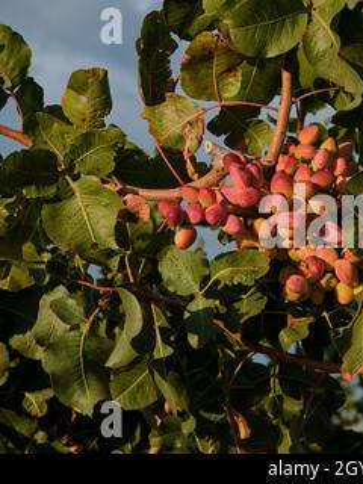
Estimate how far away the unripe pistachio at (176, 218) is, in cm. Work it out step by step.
Endpoints: (174, 205), (174, 228)
Actual size ≈ 2.1 cm
Apparent size = 228 - 205 = 23 px
Focal length ≈ 1750 px
Depth = focal length · actual size / apparent size = 1750 · 2.1 / 23 = 159.8 cm
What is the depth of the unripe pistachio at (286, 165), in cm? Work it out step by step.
Endpoints: (276, 165), (297, 165)
Actual size ≈ 2.0 cm
Apparent size = 297 - 276 = 21 px
Depth = focal length · actual size / apparent size = 1750 · 2.0 / 21 = 166.7 cm
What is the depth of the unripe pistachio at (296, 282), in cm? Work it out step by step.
Endpoints: (285, 284), (308, 284)
Actual size ≈ 2.3 cm
Apparent size = 308 - 285 = 23 px
Depth = focal length · actual size / apparent size = 1750 · 2.3 / 23 = 175.0 cm
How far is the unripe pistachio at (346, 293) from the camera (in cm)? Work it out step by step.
Endpoints: (344, 283), (344, 305)
Actual size ≈ 2.1 cm
Apparent size = 305 - 283 = 22 px
Depth = focal length · actual size / apparent size = 1750 · 2.1 / 22 = 167.0 cm
